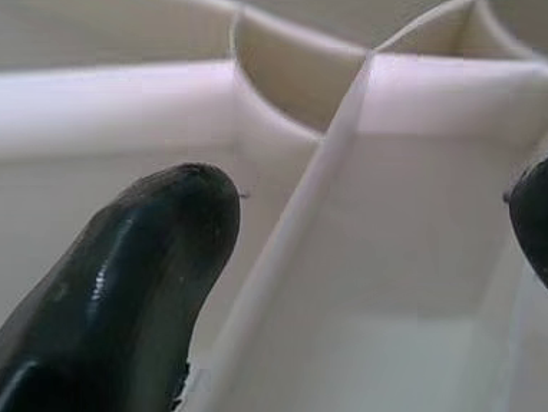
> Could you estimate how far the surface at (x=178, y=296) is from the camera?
Roughly 7.8 centimeters
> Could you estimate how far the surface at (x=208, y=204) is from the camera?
Roughly 9.1 centimeters
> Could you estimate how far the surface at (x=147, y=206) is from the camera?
Roughly 7.8 centimeters
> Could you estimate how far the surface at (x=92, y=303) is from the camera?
Roughly 6.4 centimeters
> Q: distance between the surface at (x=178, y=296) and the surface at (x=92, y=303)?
Roughly 1.6 centimeters
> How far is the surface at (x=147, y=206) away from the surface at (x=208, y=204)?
Roughly 1.5 centimeters
